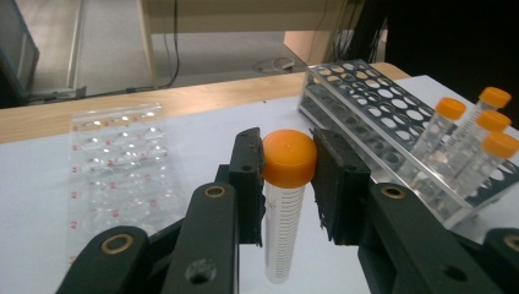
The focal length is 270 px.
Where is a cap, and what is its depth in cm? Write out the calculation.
Position in the image: (449, 108)
Edges: (445, 117), (454, 99)
Apparent size = sqrt((454 - 445)^2 + (117 - 99)^2) = 20 px
Physical size ≈ 1.6 cm
Distance = focal length * physical size / apparent size = 270 * 1.6 / 20 = 21.6 cm
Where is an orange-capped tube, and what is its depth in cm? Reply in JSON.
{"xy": [289, 146], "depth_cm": 9.5}
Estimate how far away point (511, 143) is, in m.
0.196
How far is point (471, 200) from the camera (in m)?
0.224
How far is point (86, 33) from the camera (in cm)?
201.1
